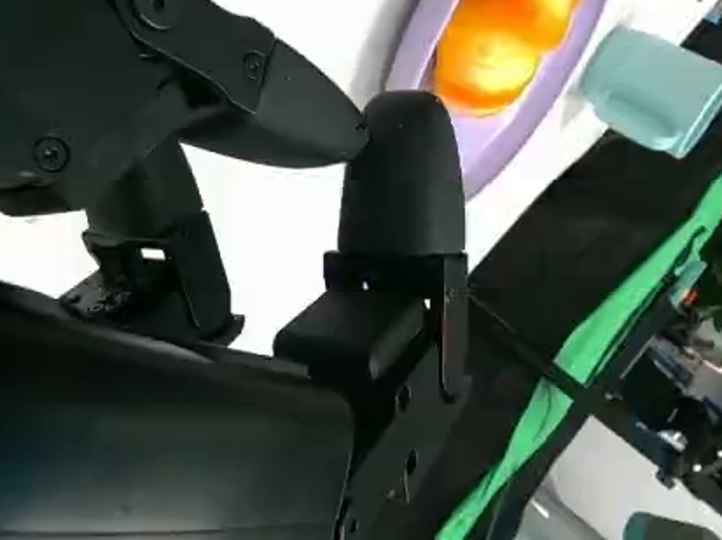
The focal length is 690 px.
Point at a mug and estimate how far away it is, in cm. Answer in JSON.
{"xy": [656, 95], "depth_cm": 50.9}
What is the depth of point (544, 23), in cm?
30.5
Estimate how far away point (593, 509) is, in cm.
159.5
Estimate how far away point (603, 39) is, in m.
0.534
